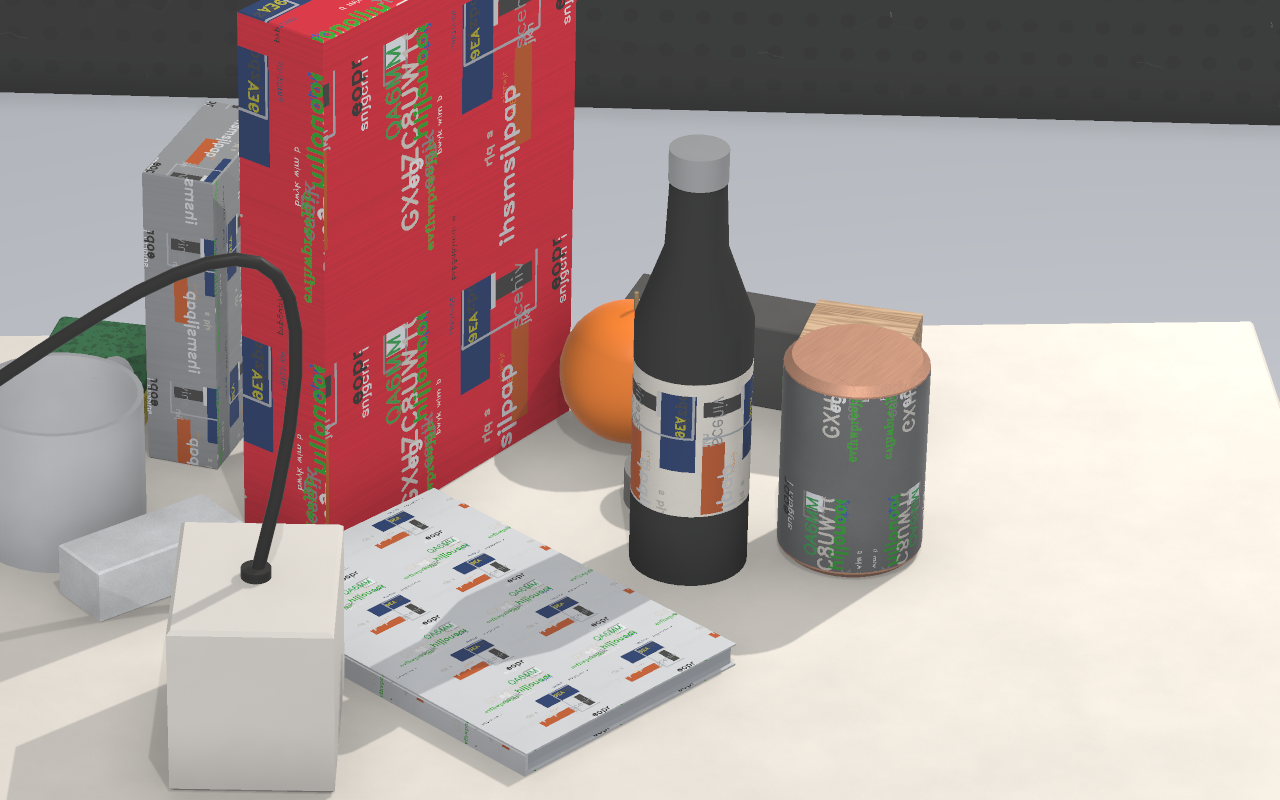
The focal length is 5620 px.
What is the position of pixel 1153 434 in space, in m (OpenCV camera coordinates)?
(0.272, 0.018, 2.977)

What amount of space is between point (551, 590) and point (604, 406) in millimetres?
154

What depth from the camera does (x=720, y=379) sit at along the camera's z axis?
2.776 m

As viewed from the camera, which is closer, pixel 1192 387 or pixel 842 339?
pixel 842 339

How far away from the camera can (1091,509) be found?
2906 millimetres

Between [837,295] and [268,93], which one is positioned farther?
[837,295]

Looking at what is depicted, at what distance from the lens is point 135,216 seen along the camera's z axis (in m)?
5.202

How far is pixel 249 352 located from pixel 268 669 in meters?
0.253

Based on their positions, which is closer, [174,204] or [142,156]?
[174,204]

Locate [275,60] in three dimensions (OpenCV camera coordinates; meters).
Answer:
(-0.177, -0.165, 2.732)

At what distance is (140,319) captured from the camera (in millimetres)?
5025

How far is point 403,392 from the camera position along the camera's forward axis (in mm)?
2855

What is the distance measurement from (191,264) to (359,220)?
0.203 metres

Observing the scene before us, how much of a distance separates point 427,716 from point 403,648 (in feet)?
0.166

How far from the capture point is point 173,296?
2881 mm

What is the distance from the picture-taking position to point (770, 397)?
2989 millimetres

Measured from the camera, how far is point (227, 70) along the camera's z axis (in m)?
5.410

